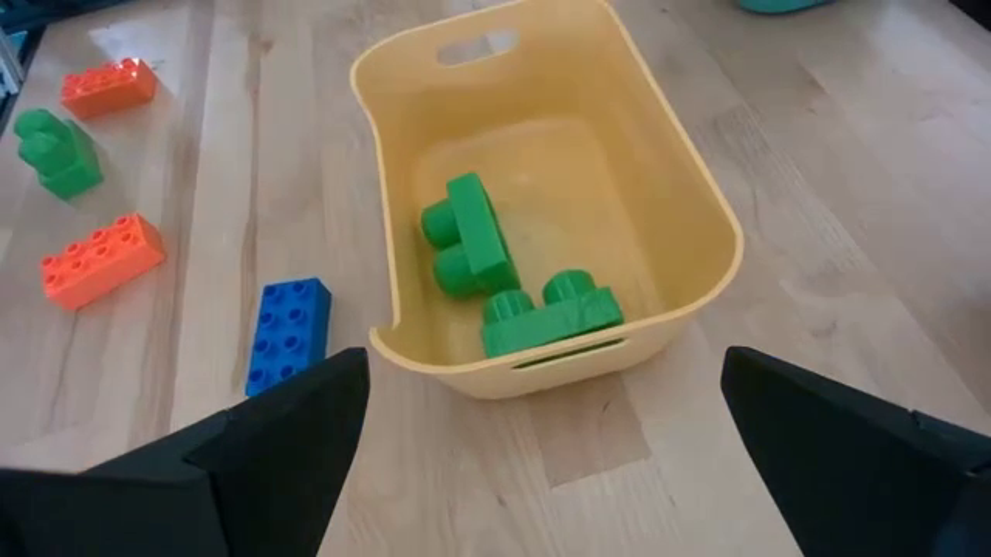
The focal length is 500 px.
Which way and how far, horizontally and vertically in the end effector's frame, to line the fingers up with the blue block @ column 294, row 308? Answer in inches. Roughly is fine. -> Left: 5 in, down: 2 in
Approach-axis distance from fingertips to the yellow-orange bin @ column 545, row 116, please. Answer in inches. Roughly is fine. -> 9 in
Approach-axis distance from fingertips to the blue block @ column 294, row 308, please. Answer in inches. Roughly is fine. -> 5 in
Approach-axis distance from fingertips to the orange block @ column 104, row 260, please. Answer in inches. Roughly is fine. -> 7 in
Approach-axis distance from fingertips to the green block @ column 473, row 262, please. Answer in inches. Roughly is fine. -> 5 in
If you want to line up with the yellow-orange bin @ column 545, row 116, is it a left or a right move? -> Right
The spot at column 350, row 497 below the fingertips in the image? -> Yes
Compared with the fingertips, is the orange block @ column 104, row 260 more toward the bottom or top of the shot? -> Top
